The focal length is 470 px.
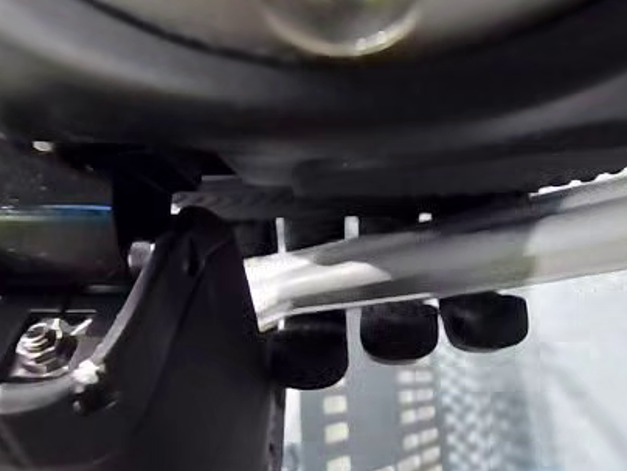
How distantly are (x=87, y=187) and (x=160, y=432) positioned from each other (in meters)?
0.032

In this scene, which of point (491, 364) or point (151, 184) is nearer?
point (151, 184)

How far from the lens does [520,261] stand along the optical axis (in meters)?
0.084

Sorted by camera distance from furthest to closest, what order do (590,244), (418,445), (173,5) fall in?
(418,445)
(590,244)
(173,5)

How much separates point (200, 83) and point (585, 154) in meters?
0.049

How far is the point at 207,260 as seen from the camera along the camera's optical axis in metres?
0.069

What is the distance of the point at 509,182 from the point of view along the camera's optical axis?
71 mm

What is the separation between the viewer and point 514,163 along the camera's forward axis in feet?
0.208

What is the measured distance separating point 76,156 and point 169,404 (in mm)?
34

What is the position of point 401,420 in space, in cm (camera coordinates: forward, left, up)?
(31.3, -6.0, -12.7)

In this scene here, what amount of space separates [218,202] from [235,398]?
3.5 centimetres

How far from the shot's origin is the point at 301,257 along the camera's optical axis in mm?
99

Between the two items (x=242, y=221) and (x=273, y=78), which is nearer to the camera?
(x=273, y=78)

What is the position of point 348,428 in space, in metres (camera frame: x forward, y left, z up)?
(0.257, -0.020, -0.109)

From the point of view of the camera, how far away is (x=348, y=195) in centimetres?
7.6

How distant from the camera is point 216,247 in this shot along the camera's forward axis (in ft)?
0.236

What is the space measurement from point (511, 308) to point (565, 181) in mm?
53

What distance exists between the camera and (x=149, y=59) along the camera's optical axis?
1.89 inches

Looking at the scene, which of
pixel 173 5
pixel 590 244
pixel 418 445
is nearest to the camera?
pixel 173 5

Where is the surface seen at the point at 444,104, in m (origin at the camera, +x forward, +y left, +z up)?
(0.052, -0.014, 0.014)

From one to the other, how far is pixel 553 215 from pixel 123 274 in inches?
2.74

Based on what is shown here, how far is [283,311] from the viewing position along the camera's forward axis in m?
0.101
